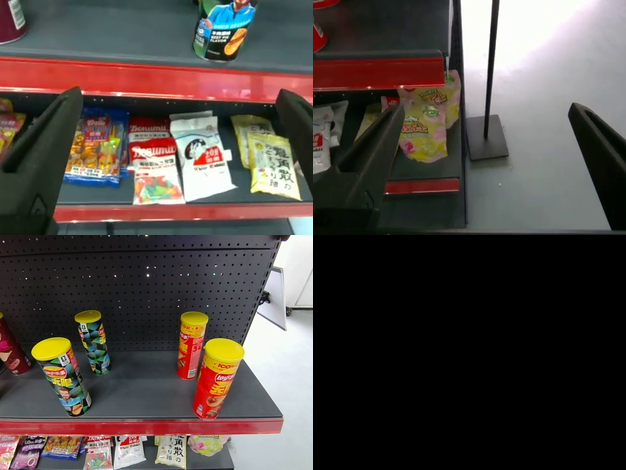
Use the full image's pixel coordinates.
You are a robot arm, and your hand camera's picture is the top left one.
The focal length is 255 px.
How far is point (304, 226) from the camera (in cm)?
113.2
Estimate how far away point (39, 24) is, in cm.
34.3
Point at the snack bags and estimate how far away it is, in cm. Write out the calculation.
Pixel: (147, 161)
Opposite edges: (154, 138), (159, 202)
Size in the image = √((159 − 154)² + (202 − 138)²) = 64 px
Real size ≈ 16.1 cm
Depth = focal length × real size ÷ size in the image = 255 × 16.1 ÷ 64 = 64.1 cm
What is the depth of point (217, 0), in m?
0.28
